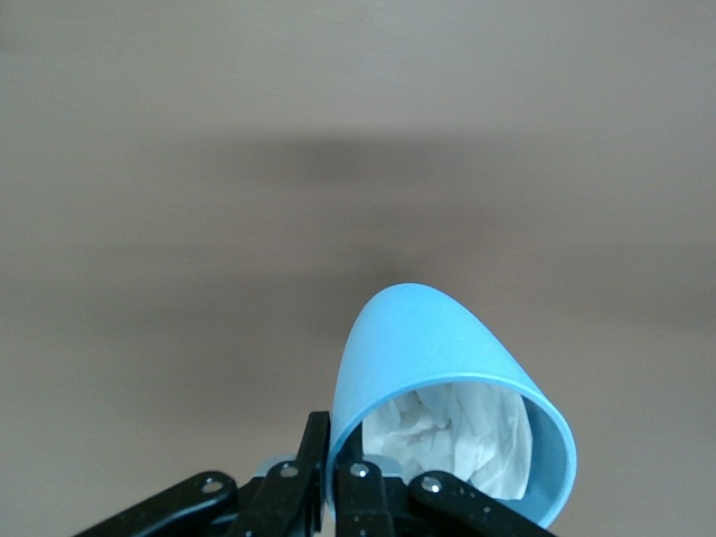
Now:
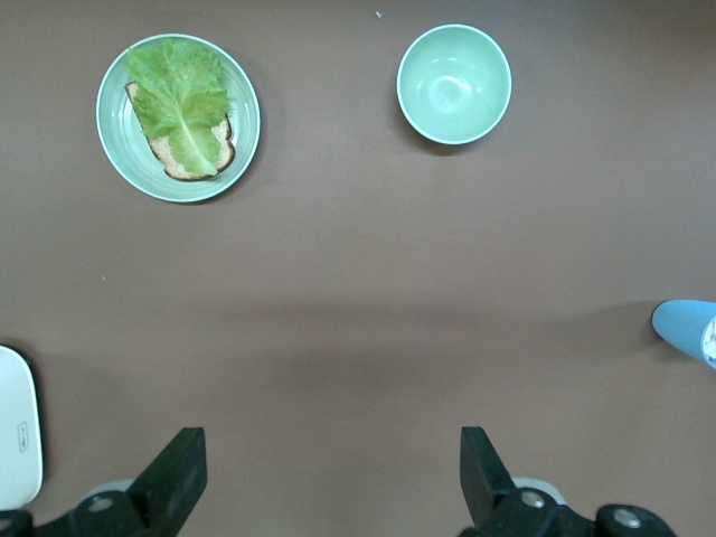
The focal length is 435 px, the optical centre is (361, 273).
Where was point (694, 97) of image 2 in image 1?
out of view
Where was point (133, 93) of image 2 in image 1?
out of view
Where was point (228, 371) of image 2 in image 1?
[20, 378]
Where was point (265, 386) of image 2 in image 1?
[85, 397]
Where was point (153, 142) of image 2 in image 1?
out of view
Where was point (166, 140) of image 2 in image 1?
out of view
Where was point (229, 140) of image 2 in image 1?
out of view
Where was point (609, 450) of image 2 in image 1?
[602, 471]
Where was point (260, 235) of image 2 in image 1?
[3, 160]
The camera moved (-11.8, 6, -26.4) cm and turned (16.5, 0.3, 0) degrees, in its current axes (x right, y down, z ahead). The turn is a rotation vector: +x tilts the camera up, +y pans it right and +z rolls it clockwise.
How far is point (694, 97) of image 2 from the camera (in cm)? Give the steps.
In image 1: out of view, so can't triangulate
Depth by eye ≈ 56.3 cm
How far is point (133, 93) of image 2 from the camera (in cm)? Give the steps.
In image 1: out of view, so can't triangulate
Depth by eye ≈ 52.3 cm
